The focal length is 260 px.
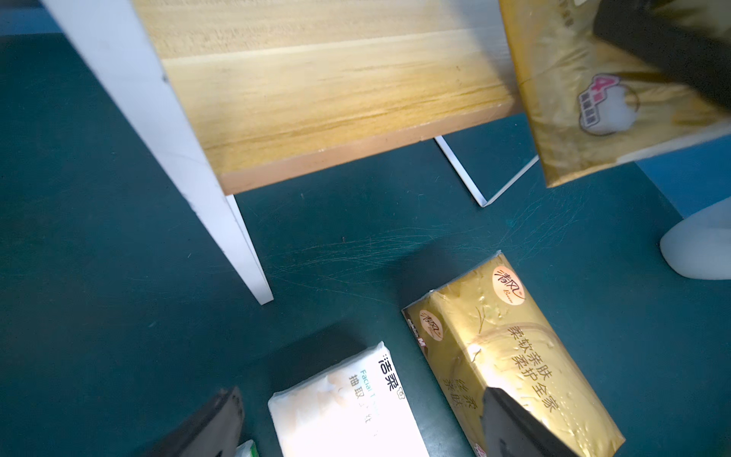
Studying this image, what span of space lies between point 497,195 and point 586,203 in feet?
0.485

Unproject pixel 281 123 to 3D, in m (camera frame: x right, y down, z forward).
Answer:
(-0.030, -0.040, 0.094)

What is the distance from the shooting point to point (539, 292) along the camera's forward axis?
0.954 feet

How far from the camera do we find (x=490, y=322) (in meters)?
0.189

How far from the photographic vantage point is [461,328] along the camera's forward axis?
186 mm

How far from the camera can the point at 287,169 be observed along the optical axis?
93 mm

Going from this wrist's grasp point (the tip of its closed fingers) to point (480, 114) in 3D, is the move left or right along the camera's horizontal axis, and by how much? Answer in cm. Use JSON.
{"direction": "right", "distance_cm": 5.6}

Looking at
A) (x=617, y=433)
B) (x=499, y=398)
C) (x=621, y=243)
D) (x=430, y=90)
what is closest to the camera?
(x=499, y=398)

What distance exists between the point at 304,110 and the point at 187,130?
45 millimetres

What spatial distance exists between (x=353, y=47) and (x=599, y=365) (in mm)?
370

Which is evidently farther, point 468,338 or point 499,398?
point 468,338

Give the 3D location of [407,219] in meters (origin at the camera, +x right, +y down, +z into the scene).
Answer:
(0.051, -0.020, 0.285)

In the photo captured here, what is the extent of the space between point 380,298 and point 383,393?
0.285 ft

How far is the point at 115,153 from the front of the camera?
0.796 feet

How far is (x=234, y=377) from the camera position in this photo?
7.92 inches

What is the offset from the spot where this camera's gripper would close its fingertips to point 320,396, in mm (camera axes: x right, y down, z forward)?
(-27, 45, 71)

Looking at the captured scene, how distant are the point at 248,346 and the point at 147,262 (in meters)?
0.109

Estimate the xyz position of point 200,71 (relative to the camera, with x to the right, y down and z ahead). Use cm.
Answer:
(-6.0, -5.9, 9.5)

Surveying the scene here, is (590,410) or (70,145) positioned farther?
(70,145)

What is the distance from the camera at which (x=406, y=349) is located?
9.34 inches

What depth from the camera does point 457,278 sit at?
0.661ft

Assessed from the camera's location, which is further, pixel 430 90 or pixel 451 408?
pixel 451 408

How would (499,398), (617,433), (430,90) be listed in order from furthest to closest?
(617,433), (430,90), (499,398)

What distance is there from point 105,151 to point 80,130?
3.2cm

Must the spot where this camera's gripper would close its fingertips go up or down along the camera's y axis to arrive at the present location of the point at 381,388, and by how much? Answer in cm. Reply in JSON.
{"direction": "down", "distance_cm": 4.5}

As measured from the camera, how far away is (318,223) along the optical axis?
0.261 metres

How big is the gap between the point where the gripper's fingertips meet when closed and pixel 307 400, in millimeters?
91
